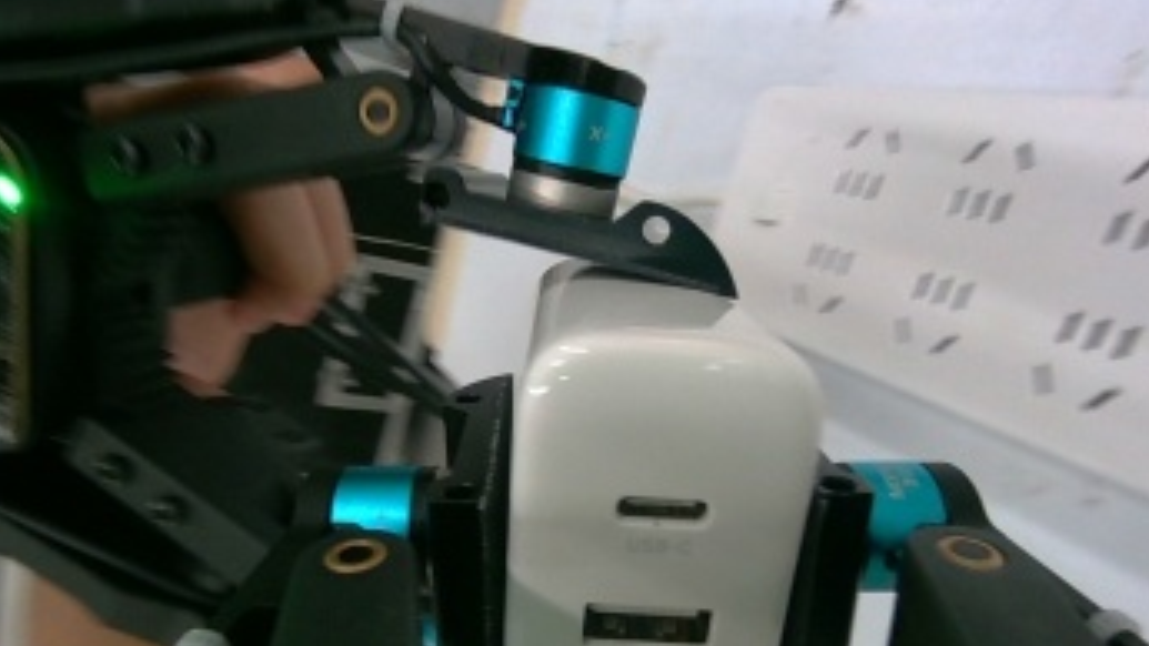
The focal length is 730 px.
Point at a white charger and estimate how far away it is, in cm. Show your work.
Pixel: (661, 561)
Edge pixels: (510, 500), (797, 563)
Size in the image = sqrt((797 - 510)**2 + (563 - 500)**2) = 294 px
Physical size ~ 3.2 cm
Distance from the camera = focal length * physical size / size in the image = 730 * 3.2 / 294 = 7.9 cm
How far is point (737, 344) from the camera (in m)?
0.074
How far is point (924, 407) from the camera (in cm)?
20.4
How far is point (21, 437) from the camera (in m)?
0.113
